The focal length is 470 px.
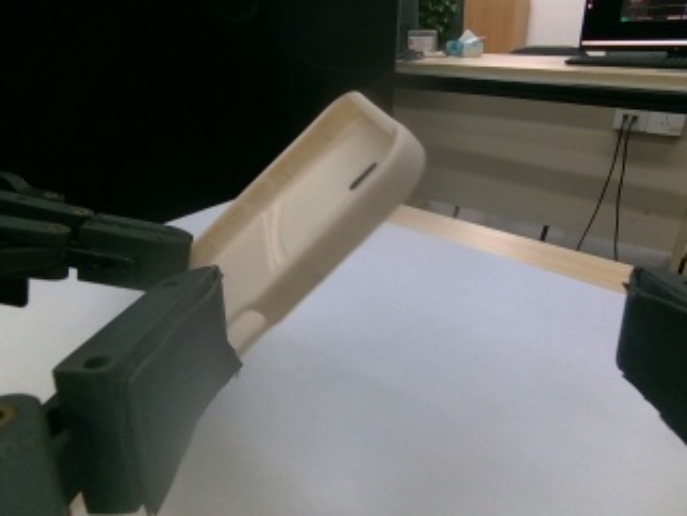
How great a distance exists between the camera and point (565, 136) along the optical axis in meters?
1.355

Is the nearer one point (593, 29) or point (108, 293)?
point (108, 293)

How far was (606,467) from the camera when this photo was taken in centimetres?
23.3

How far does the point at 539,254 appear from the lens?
483mm

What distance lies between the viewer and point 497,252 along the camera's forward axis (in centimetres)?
49.4

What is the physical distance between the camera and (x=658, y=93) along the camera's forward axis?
2.953 ft

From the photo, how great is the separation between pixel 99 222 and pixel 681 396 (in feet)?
0.646

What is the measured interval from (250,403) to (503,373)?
0.542 ft

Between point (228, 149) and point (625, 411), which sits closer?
point (625, 411)

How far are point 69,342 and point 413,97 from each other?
1502 mm

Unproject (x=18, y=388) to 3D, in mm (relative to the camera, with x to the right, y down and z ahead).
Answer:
(-216, 87, 327)

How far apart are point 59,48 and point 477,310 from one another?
120.8 centimetres

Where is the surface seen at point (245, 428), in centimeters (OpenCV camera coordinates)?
(-5.7, 10.0, 27.9)

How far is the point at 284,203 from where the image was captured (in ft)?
0.623

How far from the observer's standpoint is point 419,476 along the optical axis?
24.1 centimetres

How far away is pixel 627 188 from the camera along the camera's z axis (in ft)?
4.273

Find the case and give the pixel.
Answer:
(312, 226)

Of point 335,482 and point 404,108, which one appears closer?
point 335,482
